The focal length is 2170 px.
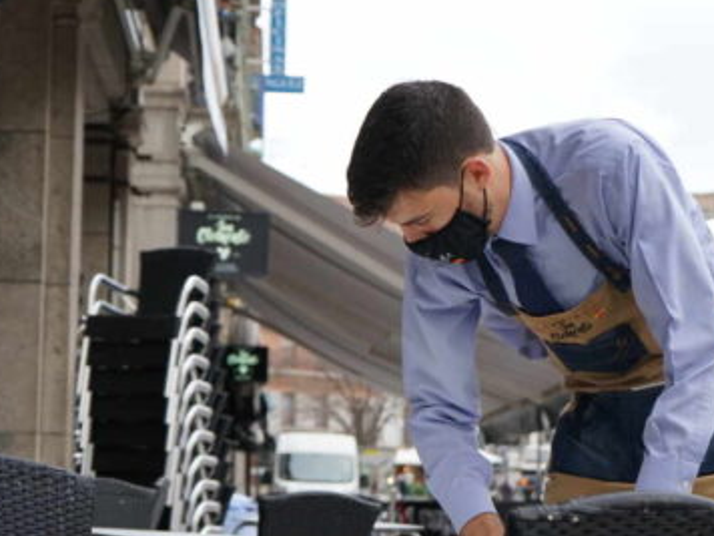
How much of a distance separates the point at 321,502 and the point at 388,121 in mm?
3740

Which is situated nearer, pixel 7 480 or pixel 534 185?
pixel 534 185

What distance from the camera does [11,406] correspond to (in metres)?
13.0

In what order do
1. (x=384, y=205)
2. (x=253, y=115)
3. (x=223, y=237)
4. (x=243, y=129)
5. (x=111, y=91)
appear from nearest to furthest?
(x=384, y=205), (x=111, y=91), (x=223, y=237), (x=243, y=129), (x=253, y=115)

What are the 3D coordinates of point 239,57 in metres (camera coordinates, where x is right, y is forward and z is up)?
(-1.60, 29.74, 2.87)

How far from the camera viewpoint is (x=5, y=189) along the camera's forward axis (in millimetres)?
12734

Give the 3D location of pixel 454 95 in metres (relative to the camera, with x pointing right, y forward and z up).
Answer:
(0.15, 3.26, 0.26)

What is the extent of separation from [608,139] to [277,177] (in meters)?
17.9

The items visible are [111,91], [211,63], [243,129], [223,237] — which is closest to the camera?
[211,63]

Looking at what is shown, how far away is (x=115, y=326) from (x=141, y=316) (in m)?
0.17

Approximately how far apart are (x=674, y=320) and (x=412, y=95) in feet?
1.79

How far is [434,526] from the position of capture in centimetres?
2862

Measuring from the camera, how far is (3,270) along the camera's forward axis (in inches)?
507

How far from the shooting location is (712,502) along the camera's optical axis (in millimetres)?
2871

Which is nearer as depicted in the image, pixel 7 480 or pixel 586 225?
pixel 586 225

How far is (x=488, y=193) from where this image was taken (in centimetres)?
334

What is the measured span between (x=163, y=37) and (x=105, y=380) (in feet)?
11.4

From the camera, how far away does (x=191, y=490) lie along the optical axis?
13681 millimetres

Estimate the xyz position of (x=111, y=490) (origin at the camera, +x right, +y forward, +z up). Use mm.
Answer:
(-866, 7735, -786)

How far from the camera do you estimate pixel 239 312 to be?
31742mm

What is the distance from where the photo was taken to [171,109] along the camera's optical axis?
22.8m

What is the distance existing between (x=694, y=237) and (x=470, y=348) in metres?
0.50

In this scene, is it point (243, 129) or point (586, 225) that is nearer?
point (586, 225)
